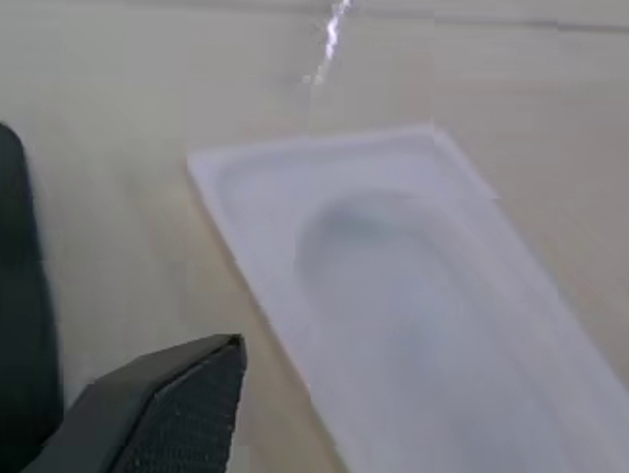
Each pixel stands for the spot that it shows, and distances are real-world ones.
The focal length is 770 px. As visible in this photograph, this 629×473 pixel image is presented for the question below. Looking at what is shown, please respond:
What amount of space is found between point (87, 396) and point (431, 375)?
11.6 centimetres

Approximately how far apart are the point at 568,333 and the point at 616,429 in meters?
0.030

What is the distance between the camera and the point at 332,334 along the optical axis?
182mm

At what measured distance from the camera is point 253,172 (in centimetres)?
20.5

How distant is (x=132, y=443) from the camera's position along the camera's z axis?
0.069m

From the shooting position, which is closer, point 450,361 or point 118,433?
point 118,433

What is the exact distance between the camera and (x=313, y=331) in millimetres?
181

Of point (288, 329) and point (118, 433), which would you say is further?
point (288, 329)

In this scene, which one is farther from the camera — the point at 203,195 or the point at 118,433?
the point at 203,195

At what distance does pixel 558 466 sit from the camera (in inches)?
7.00

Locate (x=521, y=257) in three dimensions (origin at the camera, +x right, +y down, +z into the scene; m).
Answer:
(0.061, 0.006, 0.218)

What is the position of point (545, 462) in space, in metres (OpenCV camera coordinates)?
(0.056, 0.055, 0.177)

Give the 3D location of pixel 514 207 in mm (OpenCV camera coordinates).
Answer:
(61, -9, 230)

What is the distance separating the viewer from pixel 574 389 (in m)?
0.196

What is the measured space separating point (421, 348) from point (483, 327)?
2.2 centimetres

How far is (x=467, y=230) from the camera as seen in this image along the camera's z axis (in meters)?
0.217

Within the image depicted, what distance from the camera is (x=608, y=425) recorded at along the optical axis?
19.2 centimetres

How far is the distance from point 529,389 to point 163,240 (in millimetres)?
98

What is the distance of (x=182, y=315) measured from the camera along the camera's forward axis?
171mm
